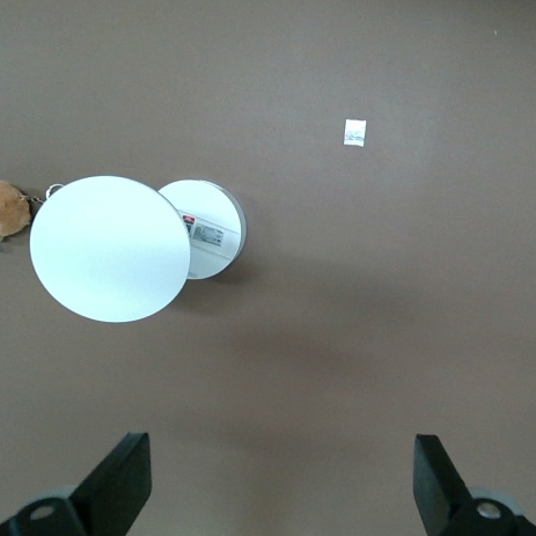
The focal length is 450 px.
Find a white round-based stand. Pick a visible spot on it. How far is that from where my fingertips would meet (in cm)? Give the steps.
Where the fingertips would meet: pixel (283, 444), depth ≈ 16.4 cm
White round-based stand: pixel (211, 212), depth ≈ 52.3 cm
Forward = object depth − fingertip depth = 52.3 − 16.4 = 35.9 cm
Right of the fingertips ≈ -10.7 cm
Down from the fingertips ≈ -13.5 cm
Total distance = √(forward² + right² + down²) = √(35.9² + (-10.7)² + (-13.5)²) = 39.8 cm
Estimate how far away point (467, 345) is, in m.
0.58
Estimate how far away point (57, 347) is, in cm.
58.9
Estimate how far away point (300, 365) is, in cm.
59.0
